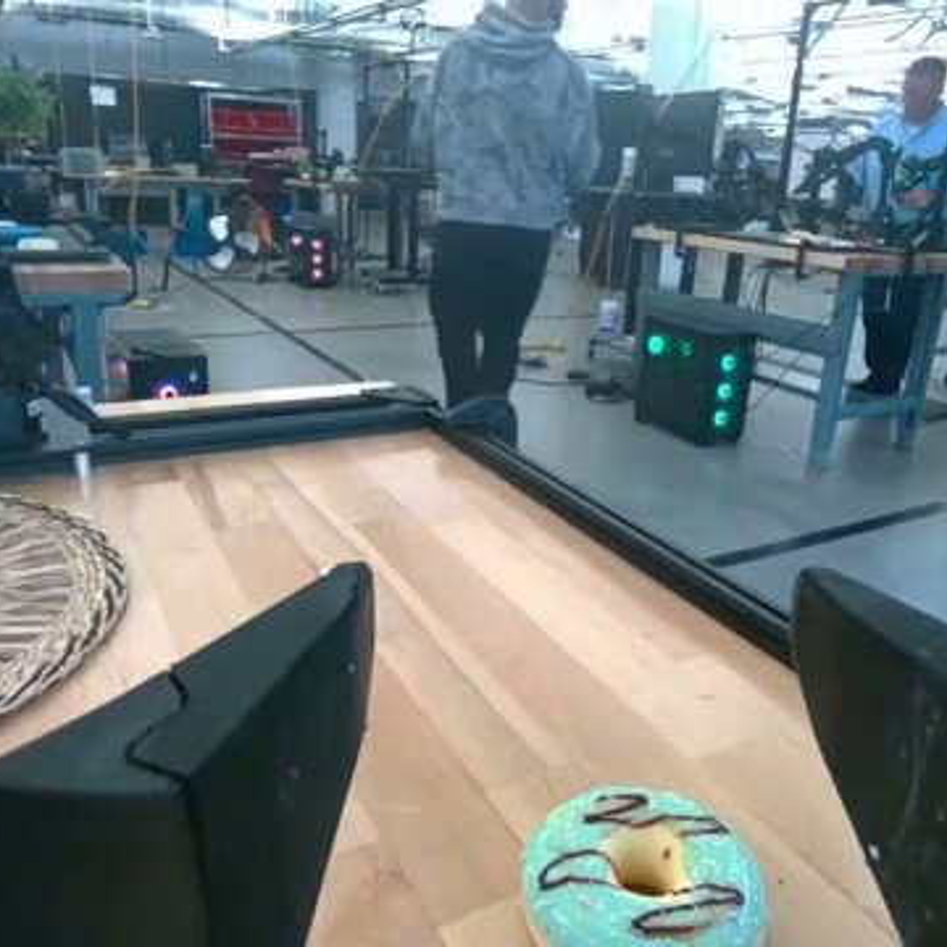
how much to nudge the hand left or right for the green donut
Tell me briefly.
For the green donut: 3.8 cm to the right.
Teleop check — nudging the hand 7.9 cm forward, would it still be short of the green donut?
Yes.
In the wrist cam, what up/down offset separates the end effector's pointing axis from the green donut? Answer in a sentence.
The green donut is 17.3 cm down.
